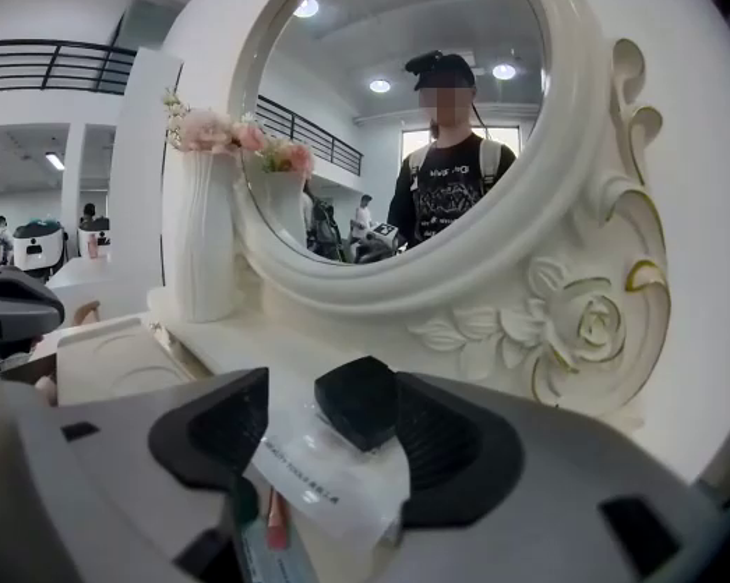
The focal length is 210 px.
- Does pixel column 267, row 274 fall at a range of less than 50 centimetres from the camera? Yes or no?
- Yes.
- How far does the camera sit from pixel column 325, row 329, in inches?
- 9.6 inches.
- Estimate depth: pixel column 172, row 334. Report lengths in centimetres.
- 21.7 centimetres.
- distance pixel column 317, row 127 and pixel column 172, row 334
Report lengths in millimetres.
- 4447 millimetres.
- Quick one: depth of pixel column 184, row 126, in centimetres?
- 16.2 centimetres.
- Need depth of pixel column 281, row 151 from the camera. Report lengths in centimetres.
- 28.6 centimetres.
